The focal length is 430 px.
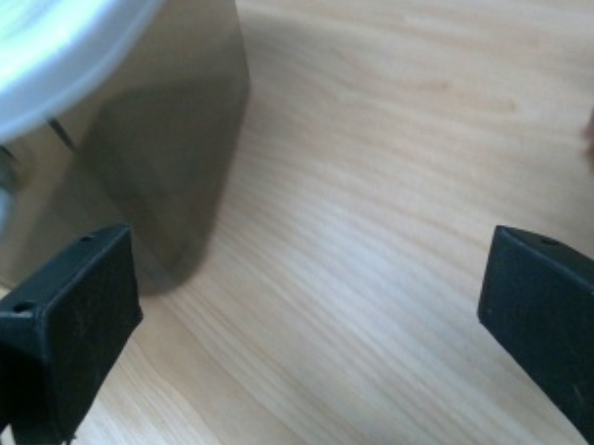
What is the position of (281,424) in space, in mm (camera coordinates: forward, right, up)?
(164, -6, -78)

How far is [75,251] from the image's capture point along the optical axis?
79 mm

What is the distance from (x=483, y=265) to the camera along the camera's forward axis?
7.59 inches

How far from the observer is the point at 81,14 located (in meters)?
0.108

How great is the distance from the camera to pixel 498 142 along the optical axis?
0.778ft

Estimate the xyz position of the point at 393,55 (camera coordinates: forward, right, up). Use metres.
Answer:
(0.306, 0.067, 0.117)

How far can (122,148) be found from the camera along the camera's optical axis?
171 mm

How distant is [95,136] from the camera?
156 mm

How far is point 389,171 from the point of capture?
9.34 inches

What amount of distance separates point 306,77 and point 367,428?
23.5 cm

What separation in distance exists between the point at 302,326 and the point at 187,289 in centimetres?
6.3

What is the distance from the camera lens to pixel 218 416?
0.169 metres

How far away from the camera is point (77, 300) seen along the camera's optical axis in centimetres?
6.9

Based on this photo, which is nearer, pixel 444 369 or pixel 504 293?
pixel 504 293

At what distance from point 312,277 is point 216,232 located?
62 mm

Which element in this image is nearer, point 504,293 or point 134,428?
point 504,293

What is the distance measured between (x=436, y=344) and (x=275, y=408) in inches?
2.73

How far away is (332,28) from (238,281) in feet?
0.775

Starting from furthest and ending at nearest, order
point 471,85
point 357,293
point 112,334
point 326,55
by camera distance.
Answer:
1. point 326,55
2. point 471,85
3. point 357,293
4. point 112,334

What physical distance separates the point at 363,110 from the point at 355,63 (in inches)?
2.15

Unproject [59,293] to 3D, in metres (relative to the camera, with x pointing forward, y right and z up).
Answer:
(0.064, -0.037, -0.011)

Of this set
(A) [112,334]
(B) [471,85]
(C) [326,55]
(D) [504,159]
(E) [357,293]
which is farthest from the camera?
(C) [326,55]

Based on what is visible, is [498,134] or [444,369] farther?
[498,134]
